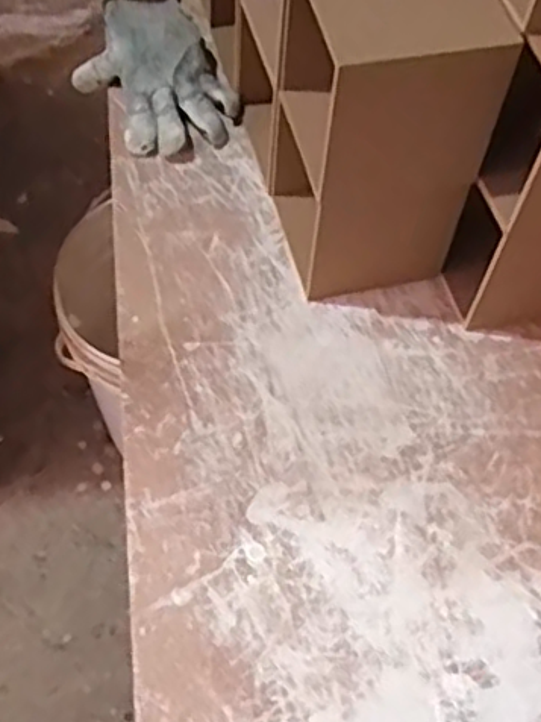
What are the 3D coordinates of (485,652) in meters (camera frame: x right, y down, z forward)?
(0.130, 0.177, 0.516)

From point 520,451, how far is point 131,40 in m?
0.485

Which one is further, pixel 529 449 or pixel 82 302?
pixel 82 302

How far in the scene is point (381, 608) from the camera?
0.527 metres

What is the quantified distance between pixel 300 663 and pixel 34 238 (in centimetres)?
125.4

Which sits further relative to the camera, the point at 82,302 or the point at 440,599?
the point at 82,302

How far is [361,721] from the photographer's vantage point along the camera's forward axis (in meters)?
0.491

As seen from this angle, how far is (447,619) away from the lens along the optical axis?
1.722 ft

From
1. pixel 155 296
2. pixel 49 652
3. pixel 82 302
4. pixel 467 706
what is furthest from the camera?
pixel 49 652

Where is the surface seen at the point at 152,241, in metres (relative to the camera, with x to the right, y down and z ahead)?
(-0.094, -0.095, 0.675)

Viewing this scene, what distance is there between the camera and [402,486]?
572mm

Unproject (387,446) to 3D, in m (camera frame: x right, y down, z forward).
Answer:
(0.080, 0.059, 0.586)

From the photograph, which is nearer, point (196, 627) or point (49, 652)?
point (196, 627)

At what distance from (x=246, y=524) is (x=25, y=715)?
767 millimetres

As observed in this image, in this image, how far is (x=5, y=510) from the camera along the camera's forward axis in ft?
4.263

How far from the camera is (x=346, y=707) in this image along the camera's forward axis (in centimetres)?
49.5

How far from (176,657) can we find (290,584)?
0.083m

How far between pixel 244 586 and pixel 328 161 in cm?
27.0

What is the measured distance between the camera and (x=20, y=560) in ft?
4.119

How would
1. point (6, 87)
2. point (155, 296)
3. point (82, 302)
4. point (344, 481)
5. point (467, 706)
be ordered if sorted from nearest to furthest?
1. point (467, 706)
2. point (344, 481)
3. point (155, 296)
4. point (82, 302)
5. point (6, 87)

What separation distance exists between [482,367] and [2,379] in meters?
1.105

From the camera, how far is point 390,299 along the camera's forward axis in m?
0.654

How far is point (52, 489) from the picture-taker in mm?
1314
